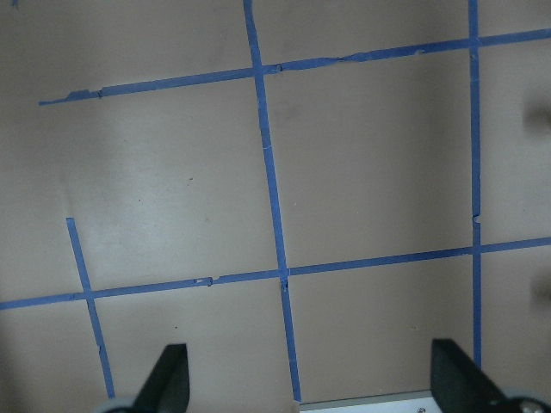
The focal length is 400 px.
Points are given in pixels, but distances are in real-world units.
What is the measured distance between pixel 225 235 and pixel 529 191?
1.197ft

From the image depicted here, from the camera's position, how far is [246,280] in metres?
0.499

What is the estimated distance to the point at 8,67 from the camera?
442 mm

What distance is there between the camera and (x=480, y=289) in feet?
1.646

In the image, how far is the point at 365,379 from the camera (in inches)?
20.93

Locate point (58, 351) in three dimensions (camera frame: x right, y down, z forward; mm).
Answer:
(-287, 190, 523)

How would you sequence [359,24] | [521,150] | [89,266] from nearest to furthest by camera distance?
[359,24] < [521,150] < [89,266]

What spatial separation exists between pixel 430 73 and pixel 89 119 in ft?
1.267

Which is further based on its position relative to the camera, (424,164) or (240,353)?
(240,353)

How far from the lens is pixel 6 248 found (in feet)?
1.608

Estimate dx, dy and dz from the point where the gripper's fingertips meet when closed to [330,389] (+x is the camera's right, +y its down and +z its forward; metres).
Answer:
(0.059, 0.187, 0.375)

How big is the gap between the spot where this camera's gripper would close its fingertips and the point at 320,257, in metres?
0.335

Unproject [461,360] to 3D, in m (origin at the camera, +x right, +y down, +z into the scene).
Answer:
(0.058, 0.049, 0.126)

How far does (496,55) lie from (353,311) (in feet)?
1.117

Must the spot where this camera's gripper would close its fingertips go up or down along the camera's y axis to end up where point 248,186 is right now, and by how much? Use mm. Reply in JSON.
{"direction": "up", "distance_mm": 82}

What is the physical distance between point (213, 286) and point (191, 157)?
0.162 metres

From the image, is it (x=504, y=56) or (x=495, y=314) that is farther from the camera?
(x=495, y=314)

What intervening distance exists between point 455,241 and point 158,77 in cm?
39.7

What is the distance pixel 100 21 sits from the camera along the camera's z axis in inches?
16.99

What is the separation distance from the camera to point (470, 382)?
4.53 inches

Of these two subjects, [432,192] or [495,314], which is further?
[495,314]

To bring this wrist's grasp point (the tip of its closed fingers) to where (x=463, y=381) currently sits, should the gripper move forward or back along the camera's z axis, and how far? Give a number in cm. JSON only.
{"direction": "back", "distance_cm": 4.2}

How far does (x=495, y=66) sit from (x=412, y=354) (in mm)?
364

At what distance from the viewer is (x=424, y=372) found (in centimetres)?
52.9

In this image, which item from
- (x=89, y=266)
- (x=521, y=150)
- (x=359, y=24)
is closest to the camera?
(x=359, y=24)

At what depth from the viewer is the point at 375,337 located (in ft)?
1.698

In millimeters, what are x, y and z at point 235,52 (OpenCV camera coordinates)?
(-46, -168, 439)
